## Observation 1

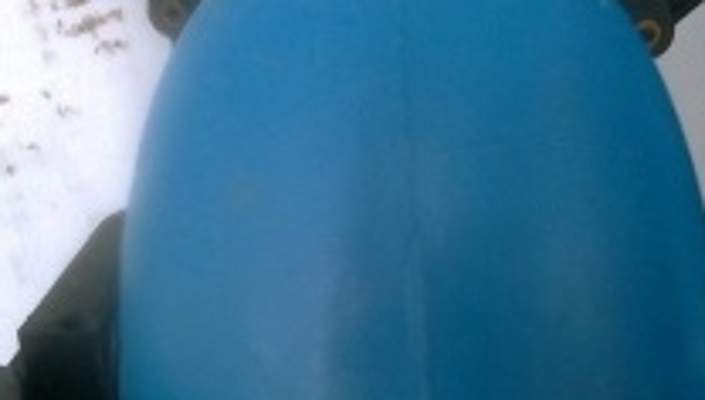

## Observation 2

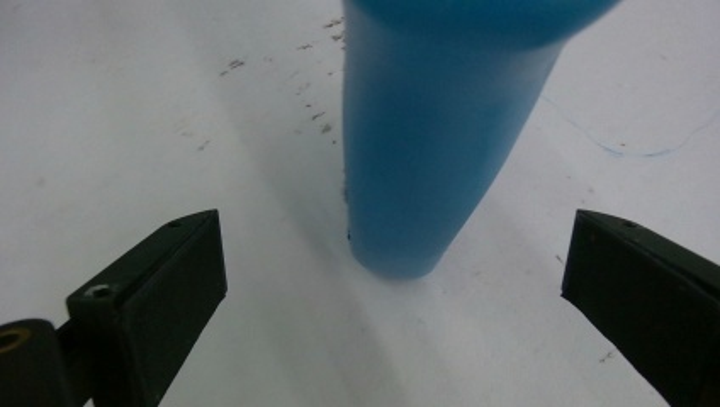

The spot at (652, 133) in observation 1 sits 7.3 centimetres from the camera.
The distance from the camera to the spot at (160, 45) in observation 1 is 29.5 centimetres.
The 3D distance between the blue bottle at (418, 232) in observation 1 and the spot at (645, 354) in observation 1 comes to 2.3 centimetres.
